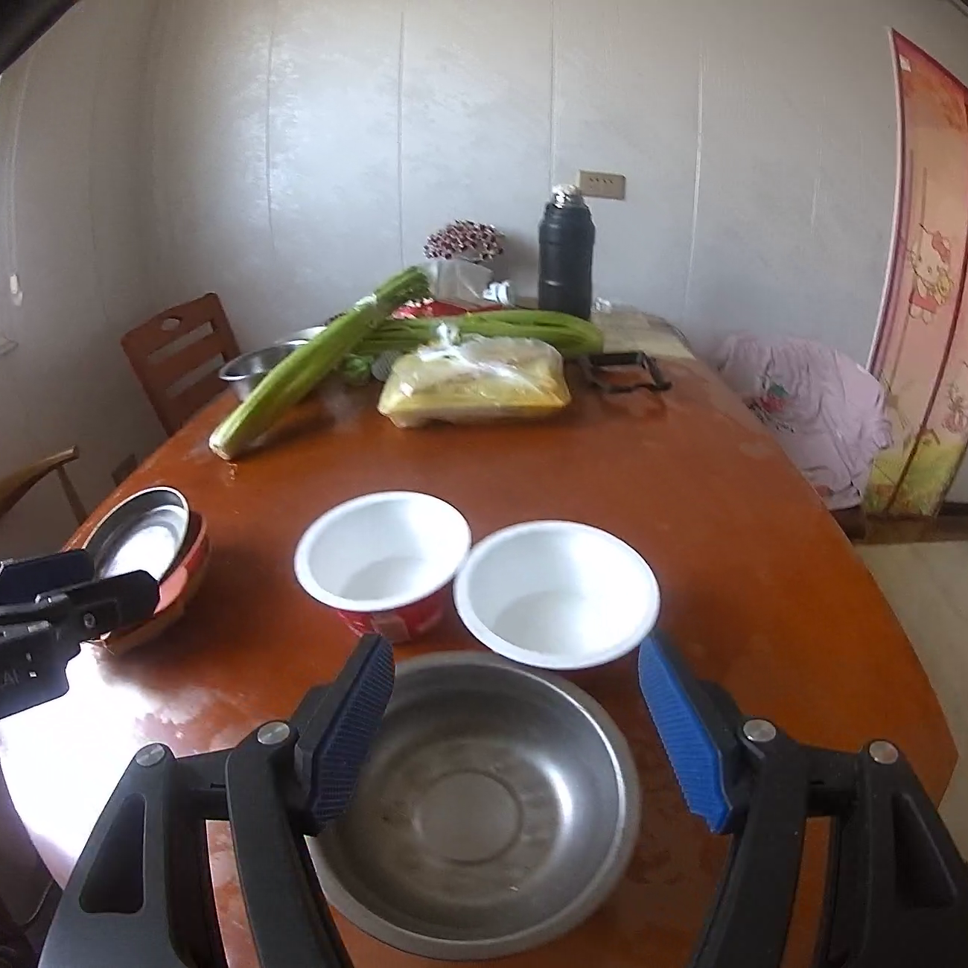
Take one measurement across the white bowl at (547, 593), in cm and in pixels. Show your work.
True size ≈ 10.9 cm
Edge pixels: (455, 595), (659, 595)
Size in pixels = 659 − 455 = 204 px
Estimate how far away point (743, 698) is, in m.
0.237
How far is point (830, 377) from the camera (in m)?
1.044
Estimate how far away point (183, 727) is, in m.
0.207
